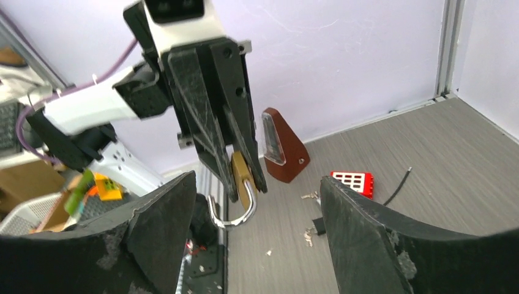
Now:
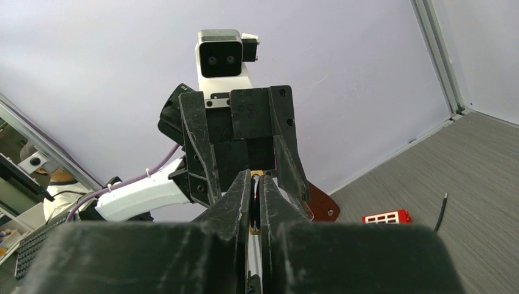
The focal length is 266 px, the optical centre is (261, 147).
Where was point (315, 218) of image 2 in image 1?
[286, 163]
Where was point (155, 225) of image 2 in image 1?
on the gripper
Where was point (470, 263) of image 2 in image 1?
hidden
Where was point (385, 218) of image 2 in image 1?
[352, 178]
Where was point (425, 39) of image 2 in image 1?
[445, 10]
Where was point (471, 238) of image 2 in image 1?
[420, 209]
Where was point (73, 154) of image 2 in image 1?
[26, 33]
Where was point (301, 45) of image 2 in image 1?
out of view
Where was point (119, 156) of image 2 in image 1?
[86, 51]
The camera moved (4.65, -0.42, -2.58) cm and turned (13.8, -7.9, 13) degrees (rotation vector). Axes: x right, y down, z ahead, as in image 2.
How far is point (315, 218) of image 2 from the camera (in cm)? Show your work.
Same point in image 1: (286, 163)
Lens distortion: small
Without the rotation = (286, 163) rotated by (-13.8, 7.9, -13) degrees = (336, 219)
Disparity in x = 336 - 315 = 21 px
Pixels from centre = 336 - 261 = 75 px
Depth = (focal length · move right - pixels from centre · move ahead) / disparity = (266 · 4.65 - 75 · (-2.58)) / 21 = (1236.9 - (-193.5)) / 21 = 1430.4 / 21 = 68.1 cm
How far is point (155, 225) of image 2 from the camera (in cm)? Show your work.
Same point in image 1: it moves with the camera, so can't triangulate
Depth by eye ≈ 3.4 cm
